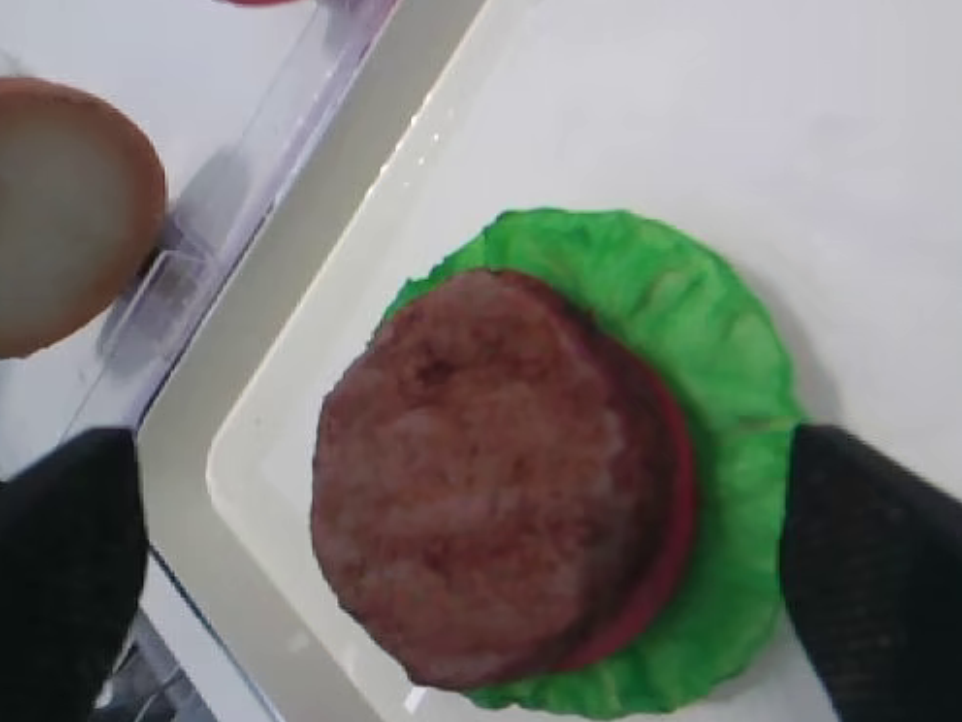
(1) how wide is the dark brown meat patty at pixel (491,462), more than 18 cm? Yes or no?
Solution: no
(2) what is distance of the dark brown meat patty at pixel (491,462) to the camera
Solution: Estimated at 19.7 cm.
